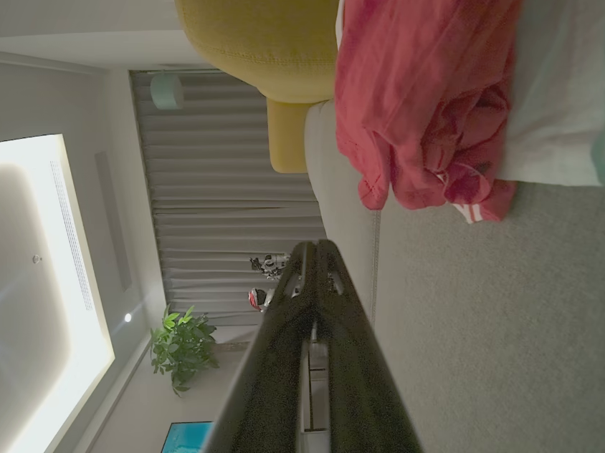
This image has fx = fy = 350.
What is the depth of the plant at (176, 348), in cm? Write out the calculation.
Real size ≈ 67.4 cm
Edges: (153, 366), (208, 325)
Apparent size = √((208 − 153)² + (366 − 325)²) = 69 px
Depth = focal length × real size ÷ apparent size = 350 × 67.4 ÷ 69 = 341.9 cm
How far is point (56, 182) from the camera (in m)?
2.85
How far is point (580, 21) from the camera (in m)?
0.13
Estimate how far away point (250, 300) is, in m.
4.39
